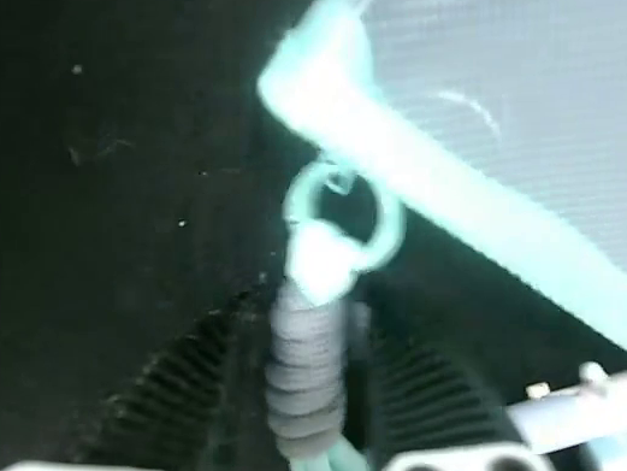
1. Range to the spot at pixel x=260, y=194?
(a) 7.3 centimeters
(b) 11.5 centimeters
(b) 11.5 centimeters
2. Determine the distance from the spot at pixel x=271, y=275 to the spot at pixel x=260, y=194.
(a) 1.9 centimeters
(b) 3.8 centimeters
(a) 1.9 centimeters
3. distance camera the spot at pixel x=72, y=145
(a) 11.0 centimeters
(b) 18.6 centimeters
(a) 11.0 centimeters
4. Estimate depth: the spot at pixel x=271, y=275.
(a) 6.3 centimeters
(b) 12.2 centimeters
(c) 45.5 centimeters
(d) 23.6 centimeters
(b) 12.2 centimeters
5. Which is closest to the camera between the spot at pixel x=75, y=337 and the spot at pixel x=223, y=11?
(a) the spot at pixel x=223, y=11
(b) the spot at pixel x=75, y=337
(a) the spot at pixel x=223, y=11
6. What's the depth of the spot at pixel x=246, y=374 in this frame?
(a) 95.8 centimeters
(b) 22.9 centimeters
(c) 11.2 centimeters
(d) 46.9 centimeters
(c) 11.2 centimeters
